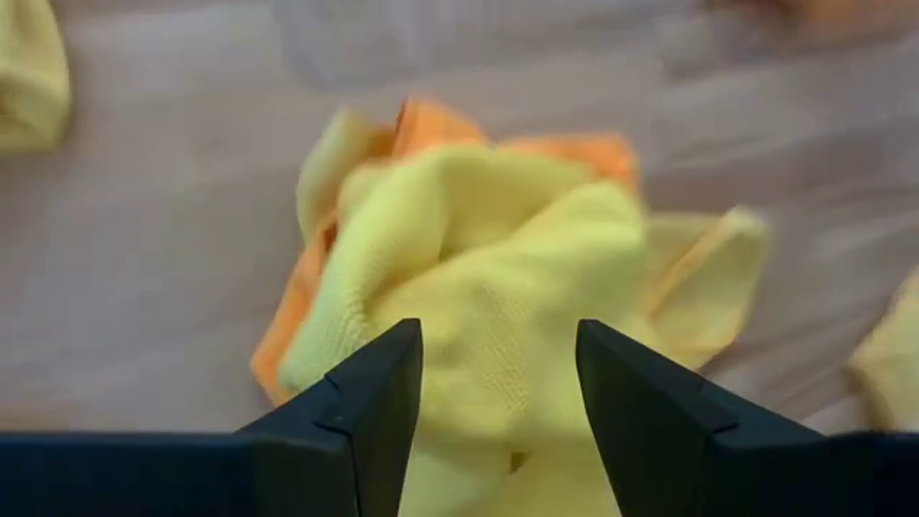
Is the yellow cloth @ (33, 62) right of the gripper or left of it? Left
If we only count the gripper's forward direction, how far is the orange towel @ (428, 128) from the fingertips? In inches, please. 4.1 in
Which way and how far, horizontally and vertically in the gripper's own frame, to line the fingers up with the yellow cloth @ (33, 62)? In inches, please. Left by 7.4 in, then up by 2.7 in
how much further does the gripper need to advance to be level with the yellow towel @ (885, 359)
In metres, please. 0.163 m
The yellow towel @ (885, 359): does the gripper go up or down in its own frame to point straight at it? Down
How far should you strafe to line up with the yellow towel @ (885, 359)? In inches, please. Right by 10.3 in
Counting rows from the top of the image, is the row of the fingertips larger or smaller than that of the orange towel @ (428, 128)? Larger
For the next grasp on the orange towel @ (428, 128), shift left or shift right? Left
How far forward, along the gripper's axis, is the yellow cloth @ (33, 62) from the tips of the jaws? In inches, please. 4.4 in
